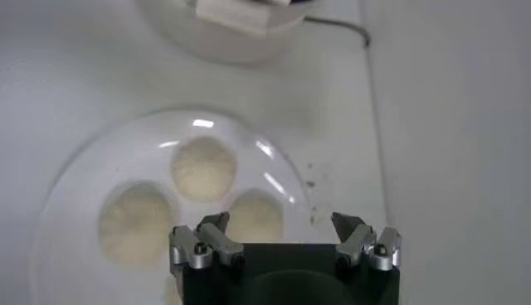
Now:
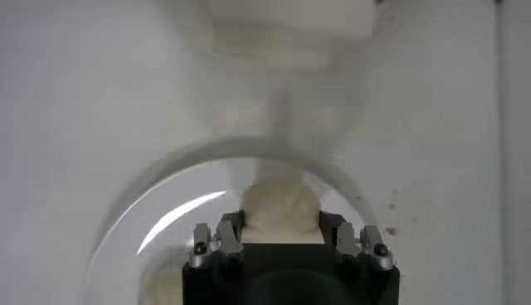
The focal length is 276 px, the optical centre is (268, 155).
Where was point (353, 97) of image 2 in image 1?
[280, 88]
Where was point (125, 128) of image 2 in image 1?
[99, 87]
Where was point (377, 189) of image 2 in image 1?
[300, 153]
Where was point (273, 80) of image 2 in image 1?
[223, 69]
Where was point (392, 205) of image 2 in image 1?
[310, 165]
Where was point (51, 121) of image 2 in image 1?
[27, 72]
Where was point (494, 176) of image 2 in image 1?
[376, 151]
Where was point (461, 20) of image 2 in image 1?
[346, 52]
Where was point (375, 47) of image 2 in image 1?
[294, 59]
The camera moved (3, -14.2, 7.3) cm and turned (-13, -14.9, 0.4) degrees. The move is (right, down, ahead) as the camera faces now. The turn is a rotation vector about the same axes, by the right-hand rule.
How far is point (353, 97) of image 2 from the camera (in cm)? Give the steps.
Match in image 1: (280, 88)
Lens distortion: small
With the camera's turn undone = (280, 88) rotated by (13, 14.9, -0.4) degrees = (359, 10)
Parallax in y = 10 − 97 = -87 px
Pixels from centre = 10 − 155 = -145 px
Depth = (focal length × move down − pixels from centre × move ahead) / parallax = (276 × (-14.2) − (-145) × 7.3) / (-87) = (-3919.2 − (-1058.5)) / (-87) = -2860.7 / (-87) = 32.9 cm
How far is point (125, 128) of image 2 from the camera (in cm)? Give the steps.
Match in image 1: (99, 87)
Lens distortion: small
With the camera's turn undone = (99, 87) rotated by (13, 14.9, -0.4) degrees = (176, 29)
Parallax in y = 29 − 128 = -99 px
Pixels from centre = 29 − 155 = -126 px
Depth = (focal length × move down − pixels from centre × move ahead) / parallax = (276 × (-14.2) − (-126) × 7.3) / (-99) = (-3919.2 − (-919.8)) / (-99) = -2999.4 / (-99) = 30.3 cm
